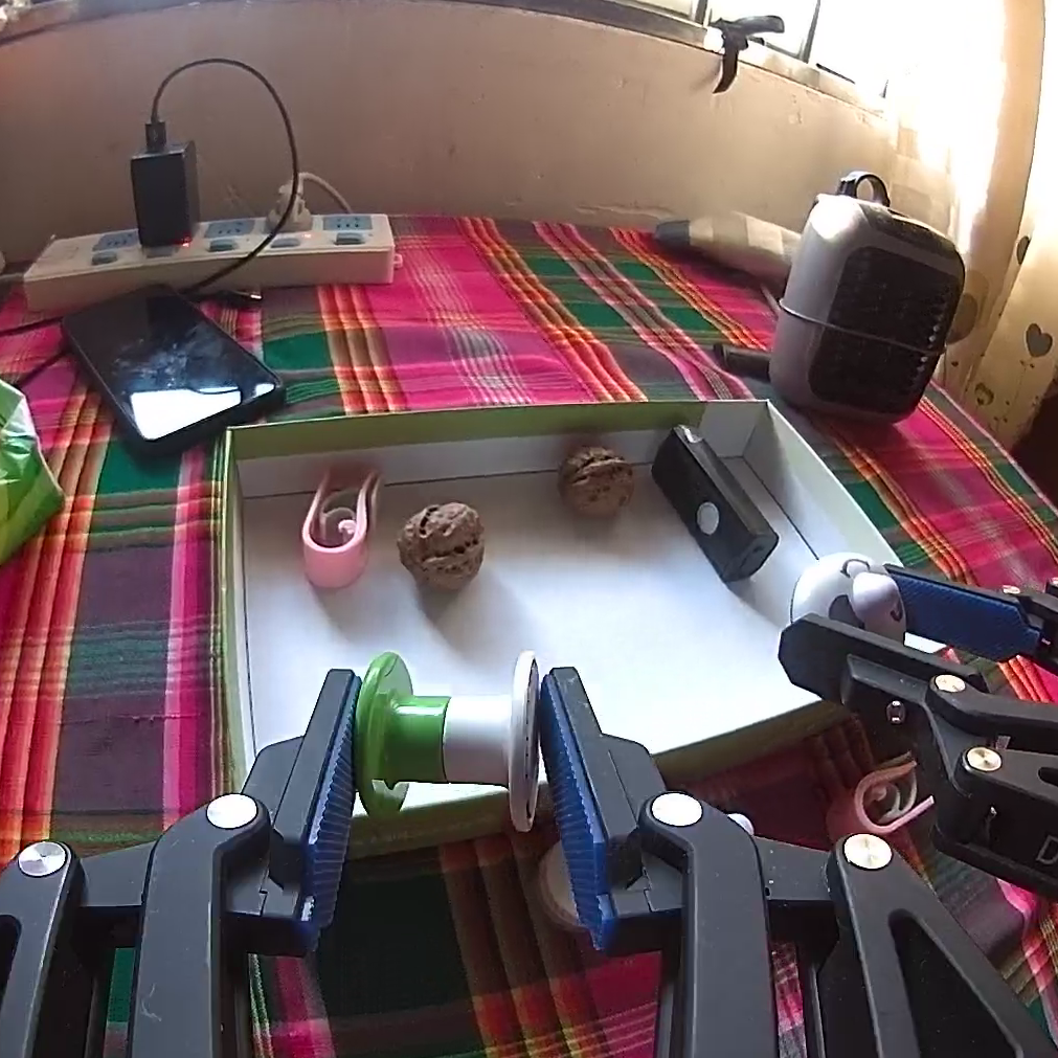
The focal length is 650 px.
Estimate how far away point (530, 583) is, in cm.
23.0
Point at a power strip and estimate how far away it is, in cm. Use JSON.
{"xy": [349, 248], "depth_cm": 37.9}
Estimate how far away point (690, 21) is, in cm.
43.6
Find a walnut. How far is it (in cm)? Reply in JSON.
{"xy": [442, 541], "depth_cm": 20.7}
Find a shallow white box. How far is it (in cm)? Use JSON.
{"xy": [674, 654], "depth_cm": 21.3}
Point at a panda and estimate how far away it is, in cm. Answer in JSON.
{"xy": [843, 588], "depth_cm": 14.4}
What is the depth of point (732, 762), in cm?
17.9
